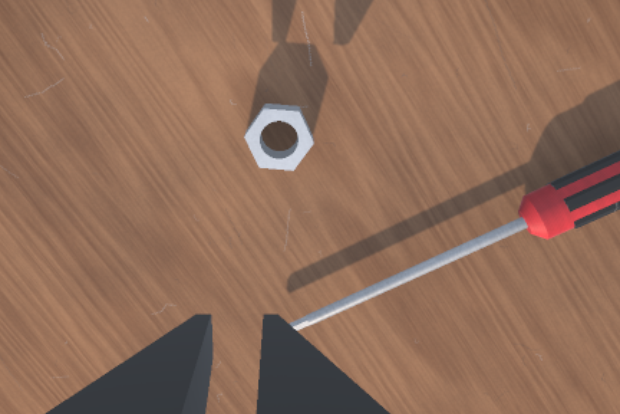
Tell me the distance from the camera to the nut. (in cm) -> 16.4
Tell me the distance from the camera to the screwdriver at (577, 197). (in cm) -> 15.6
Tell me the distance from the camera to the surface at (596, 131). (in cm) -> 16.4
need to line the fingers up with the screwdriver at (577, 197), which way, left or right? -> right
how far is the nut off the gripper centerline, left or right? (in cm) Count left as positive. -> -0.7
Does reaching the surface at (596, 131) mean moving the hand left or right? -> right
